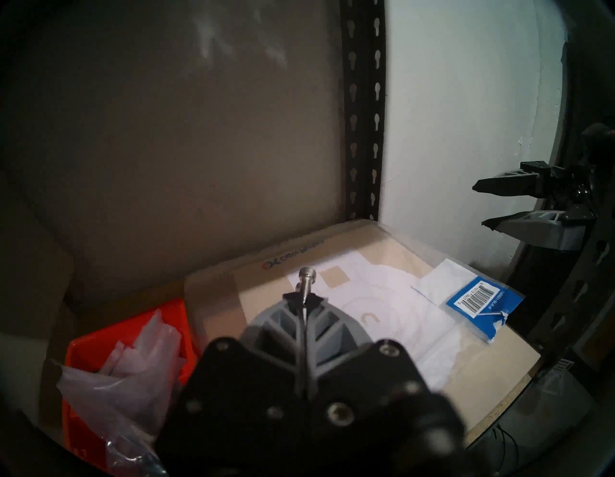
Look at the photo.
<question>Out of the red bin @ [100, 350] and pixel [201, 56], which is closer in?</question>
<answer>red bin @ [100, 350]</answer>
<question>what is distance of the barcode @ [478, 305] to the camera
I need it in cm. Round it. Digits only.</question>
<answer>17</answer>
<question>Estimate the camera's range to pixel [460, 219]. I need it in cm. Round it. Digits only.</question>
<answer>57</answer>
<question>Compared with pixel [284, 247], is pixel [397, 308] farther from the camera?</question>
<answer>no</answer>
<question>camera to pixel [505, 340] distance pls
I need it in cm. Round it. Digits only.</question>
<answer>15</answer>
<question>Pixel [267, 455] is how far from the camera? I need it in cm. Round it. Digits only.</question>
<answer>4</answer>
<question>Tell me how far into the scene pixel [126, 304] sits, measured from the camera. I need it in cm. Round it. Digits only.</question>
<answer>28</answer>
